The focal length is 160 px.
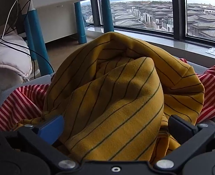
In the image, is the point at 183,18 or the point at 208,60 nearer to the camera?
the point at 208,60

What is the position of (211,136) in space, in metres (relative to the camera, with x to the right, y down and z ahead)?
(0.050, 0.025, 0.067)

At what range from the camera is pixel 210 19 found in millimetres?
615

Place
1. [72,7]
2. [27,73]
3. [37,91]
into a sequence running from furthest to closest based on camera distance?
[72,7] → [27,73] → [37,91]

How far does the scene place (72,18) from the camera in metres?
1.088

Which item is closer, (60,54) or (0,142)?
(0,142)

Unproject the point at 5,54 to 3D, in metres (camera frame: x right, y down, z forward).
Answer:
(-0.308, -0.093, 0.421)

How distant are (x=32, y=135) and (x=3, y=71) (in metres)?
0.438

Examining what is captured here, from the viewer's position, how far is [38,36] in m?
0.618

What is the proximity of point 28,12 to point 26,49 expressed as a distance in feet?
0.616

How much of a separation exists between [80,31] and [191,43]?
725mm

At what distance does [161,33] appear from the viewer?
0.910 meters

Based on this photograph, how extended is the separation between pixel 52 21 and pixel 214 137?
111.8 centimetres

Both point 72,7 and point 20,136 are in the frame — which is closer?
point 20,136

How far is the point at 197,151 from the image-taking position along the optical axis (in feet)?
0.201

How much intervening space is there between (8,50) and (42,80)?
0.155 m

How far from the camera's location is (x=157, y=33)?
0.941 m

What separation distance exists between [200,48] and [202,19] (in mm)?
154

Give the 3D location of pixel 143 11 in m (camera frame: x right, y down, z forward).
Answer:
(0.231, -0.489, 0.971)

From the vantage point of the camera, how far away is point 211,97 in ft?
0.817

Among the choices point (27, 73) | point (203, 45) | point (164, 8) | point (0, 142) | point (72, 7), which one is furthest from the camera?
point (72, 7)

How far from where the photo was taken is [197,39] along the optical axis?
0.704 m

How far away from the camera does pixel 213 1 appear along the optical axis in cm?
56.0
